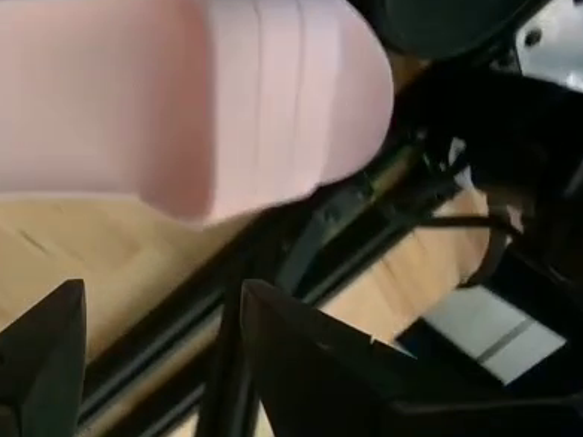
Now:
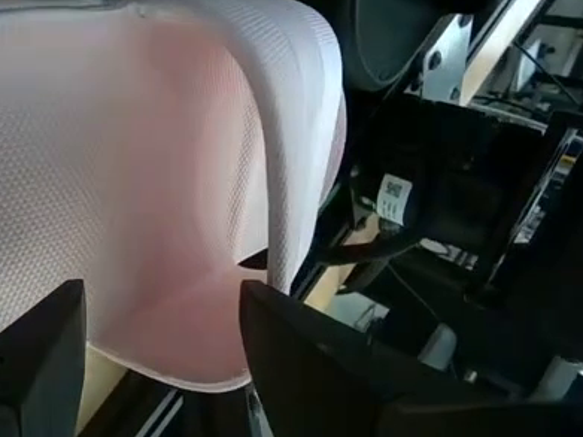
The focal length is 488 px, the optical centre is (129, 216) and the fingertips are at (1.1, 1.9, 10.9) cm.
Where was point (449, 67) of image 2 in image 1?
[567, 48]
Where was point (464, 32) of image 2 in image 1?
out of view
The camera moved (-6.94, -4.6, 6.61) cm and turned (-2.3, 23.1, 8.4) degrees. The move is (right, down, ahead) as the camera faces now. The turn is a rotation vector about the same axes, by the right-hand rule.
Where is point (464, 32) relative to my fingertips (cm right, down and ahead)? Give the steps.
Same point in image 1: out of view, so can't triangulate
Depth: about 26.9 cm
Right of the camera: about 18.8 cm
Down from the camera: about -10.3 cm
Offset = (right, down, depth) - fingertips = (18.8, -10.3, 26.9) - (1.1, 1.9, 10.9) = (17.7, -12.2, 16.0) cm
Is that point where the fingertips would close? no
